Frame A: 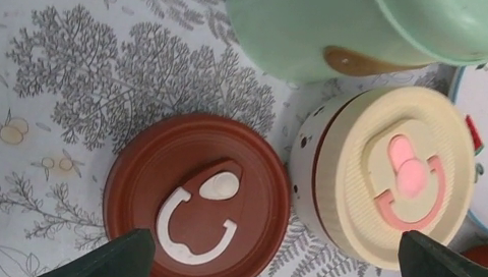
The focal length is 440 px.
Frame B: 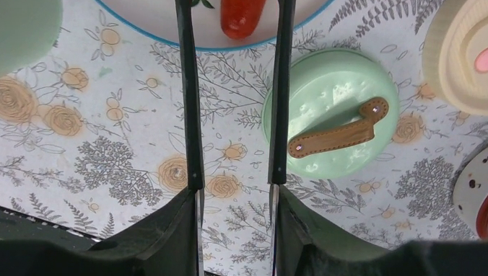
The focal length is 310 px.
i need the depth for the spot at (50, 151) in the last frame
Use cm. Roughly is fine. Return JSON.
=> {"result_cm": 26}
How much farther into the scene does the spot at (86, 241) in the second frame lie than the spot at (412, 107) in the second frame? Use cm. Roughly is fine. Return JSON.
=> {"result_cm": 4}
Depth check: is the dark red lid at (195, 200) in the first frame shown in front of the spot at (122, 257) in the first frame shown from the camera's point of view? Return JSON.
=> {"result": false}
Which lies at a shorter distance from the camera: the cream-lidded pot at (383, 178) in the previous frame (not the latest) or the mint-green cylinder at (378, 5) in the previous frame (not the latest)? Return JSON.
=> {"result": "mint-green cylinder"}
